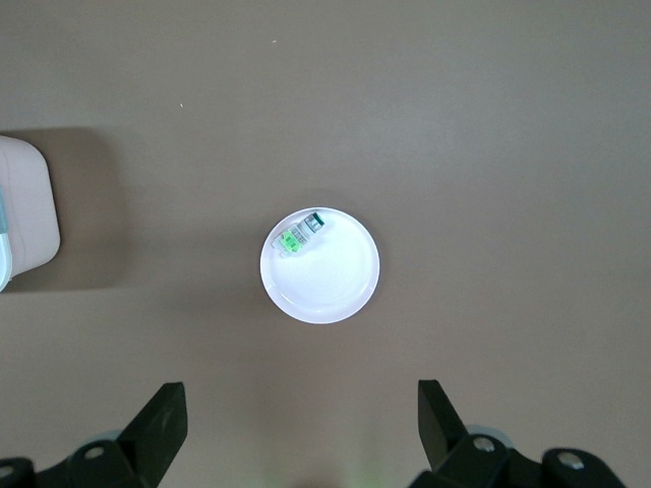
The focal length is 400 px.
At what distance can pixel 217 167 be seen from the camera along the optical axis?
0.606 m

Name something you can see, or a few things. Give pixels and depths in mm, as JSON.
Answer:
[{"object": "pink plate", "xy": [340, 290], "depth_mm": 629}]

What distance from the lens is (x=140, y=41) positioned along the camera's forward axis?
1.894ft

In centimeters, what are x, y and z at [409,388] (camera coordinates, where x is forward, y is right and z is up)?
(65.9, 13.7, -24.1)

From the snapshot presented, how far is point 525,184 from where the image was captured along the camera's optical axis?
0.594 m

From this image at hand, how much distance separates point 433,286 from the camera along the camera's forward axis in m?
0.627

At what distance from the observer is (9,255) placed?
496mm

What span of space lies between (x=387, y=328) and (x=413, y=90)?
370 mm

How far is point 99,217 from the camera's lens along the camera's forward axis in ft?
2.052

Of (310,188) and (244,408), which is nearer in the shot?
(310,188)

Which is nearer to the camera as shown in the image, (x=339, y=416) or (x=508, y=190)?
(x=508, y=190)

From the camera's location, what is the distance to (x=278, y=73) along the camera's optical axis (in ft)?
1.898

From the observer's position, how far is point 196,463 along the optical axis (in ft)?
2.291

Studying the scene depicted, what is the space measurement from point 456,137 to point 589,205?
9.11 inches

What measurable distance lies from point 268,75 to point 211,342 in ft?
1.421

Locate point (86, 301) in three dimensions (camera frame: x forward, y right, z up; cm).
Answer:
(65.1, -40.1, -9.3)

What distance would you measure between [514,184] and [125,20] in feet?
2.058
